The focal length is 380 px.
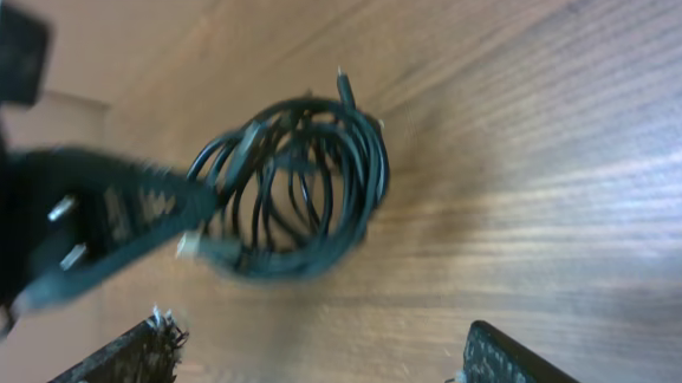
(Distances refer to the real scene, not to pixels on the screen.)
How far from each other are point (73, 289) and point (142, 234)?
36mm

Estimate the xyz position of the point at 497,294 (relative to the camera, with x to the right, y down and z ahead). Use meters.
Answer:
(0.110, 0.073, 0.274)

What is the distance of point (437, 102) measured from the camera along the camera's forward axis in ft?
1.040

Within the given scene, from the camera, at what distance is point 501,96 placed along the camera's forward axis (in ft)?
0.929

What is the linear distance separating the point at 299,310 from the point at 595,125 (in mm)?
308

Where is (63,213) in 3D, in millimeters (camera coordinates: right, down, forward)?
(-118, 9, 156)

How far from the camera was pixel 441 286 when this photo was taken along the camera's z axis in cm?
30.2

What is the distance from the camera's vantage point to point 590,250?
0.239 metres

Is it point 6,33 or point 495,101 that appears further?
point 495,101

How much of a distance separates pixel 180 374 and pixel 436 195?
49.6 cm

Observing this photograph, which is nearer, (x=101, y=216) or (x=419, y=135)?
(x=101, y=216)

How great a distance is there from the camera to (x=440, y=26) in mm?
321

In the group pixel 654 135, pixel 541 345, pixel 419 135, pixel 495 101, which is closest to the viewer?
pixel 654 135

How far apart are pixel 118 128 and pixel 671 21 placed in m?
0.927

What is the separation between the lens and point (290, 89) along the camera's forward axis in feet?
1.459

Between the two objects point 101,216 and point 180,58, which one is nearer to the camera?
point 101,216

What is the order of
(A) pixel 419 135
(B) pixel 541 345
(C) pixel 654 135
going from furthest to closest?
(A) pixel 419 135 > (B) pixel 541 345 > (C) pixel 654 135

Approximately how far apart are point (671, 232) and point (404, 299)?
180 mm

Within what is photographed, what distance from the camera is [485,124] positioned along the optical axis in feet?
0.949

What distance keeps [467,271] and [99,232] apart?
0.241 m

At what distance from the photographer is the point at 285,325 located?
417mm

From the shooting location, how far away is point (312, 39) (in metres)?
0.426

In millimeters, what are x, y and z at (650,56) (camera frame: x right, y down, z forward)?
(179, -78, 229)
